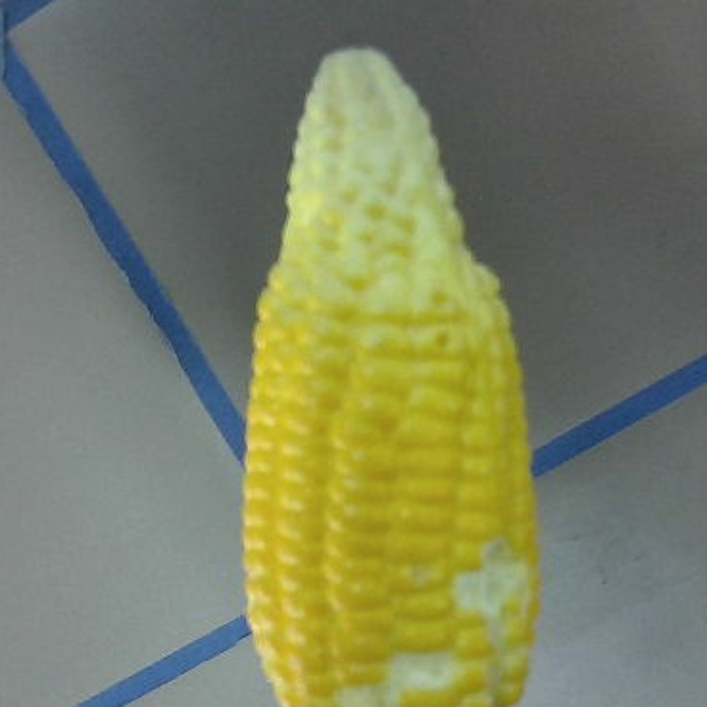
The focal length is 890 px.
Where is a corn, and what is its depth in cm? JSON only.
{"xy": [392, 583], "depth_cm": 11.0}
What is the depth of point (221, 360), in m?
0.336
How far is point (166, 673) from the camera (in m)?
0.362
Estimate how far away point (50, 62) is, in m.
0.315
